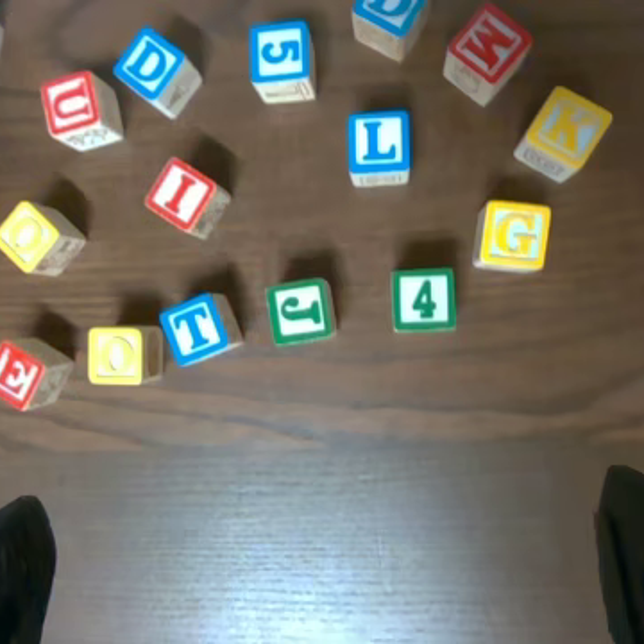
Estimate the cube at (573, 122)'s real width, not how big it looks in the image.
Approx. 3.1 cm
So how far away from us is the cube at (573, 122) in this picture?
Approx. 27.4 cm
